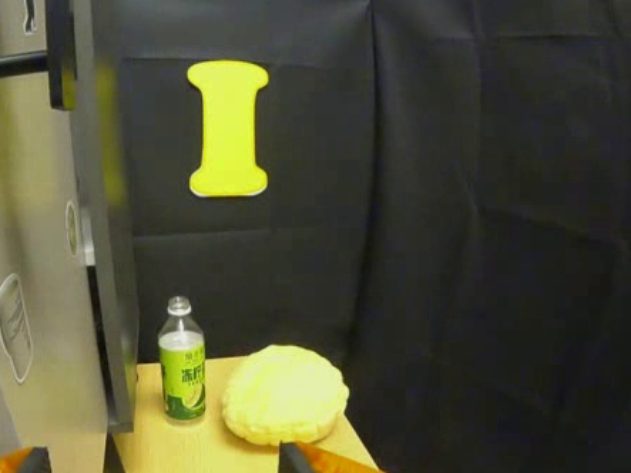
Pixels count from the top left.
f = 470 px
**Question:** If I'm looking through this camera, how far away is the small green-labelled bottle at x=181, y=361 in centimetres?
**Answer:** 49.6 cm

**Question:** What is the distance between the camera and the spot at pixel x=3, y=344 in centimetres?
**Answer:** 12.2 cm

**Question:** Checking: how far is the spot at pixel x=251, y=198 from my camera right now in centimetres?
**Answer:** 77.0 cm

**Question:** Estimate the camera's range to the spot at pixel x=294, y=7. Report lengths in centimetres.
**Answer:** 74.2 cm

**Question:** At what distance from the camera does the spot at pixel x=168, y=205 appear in centimetres?
**Answer:** 70.6 cm

**Question:** For the spot at pixel x=372, y=416 and the spot at pixel x=238, y=148, which is farther from the camera?
**Answer:** The spot at pixel x=372, y=416

**Question:** how far away is the spot at pixel x=483, y=118 from the camera in this shot
Report lengths in centimetres.
**Answer:** 74.5 cm

